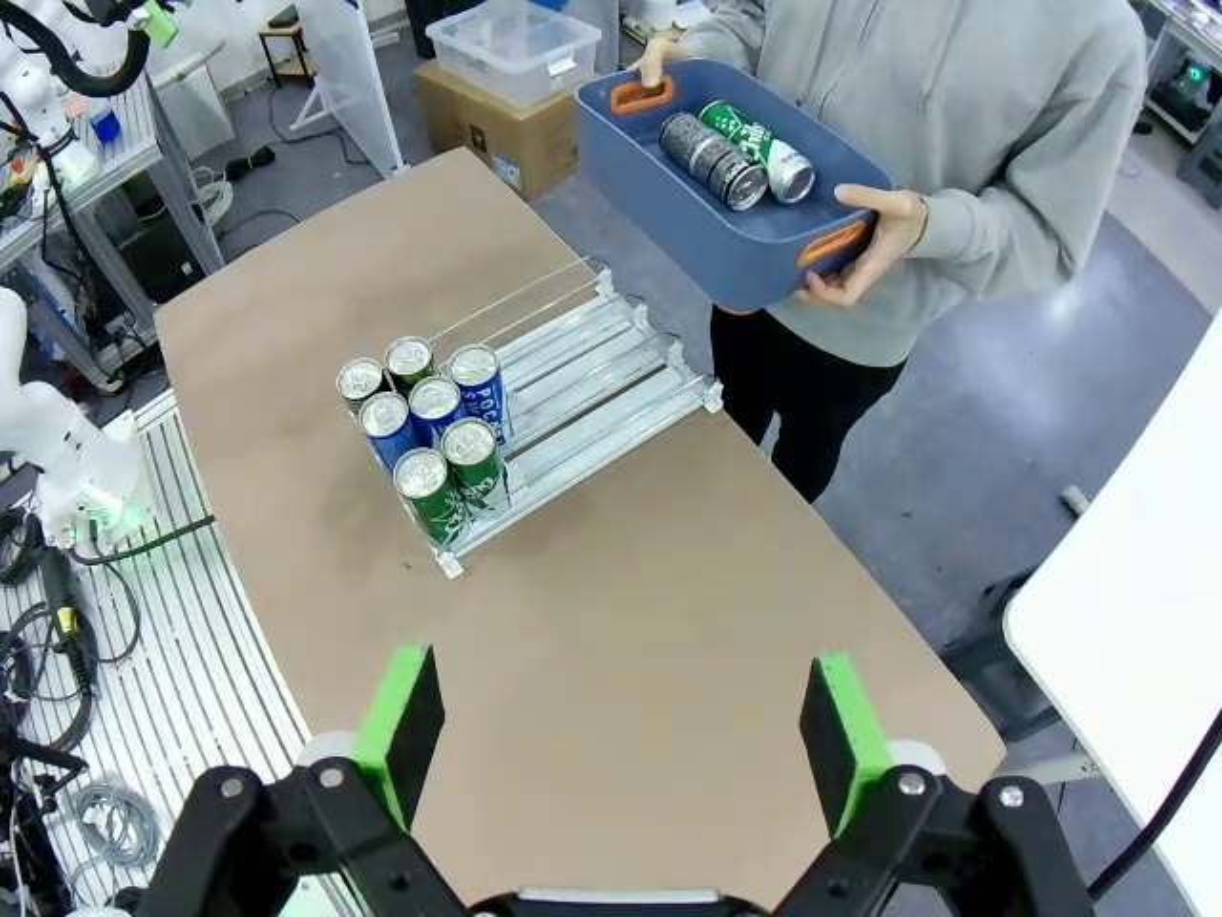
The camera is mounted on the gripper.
(1) If the photo were rotated a quarter turn counterclockwise, would the green can at <426, 486> end up nearer the bottom or top?
Solution: Bottom.
(2) To shove the green can at <426, 486> toward the middle of the image, which side of it do you press on, left or right?
Solution: Left.
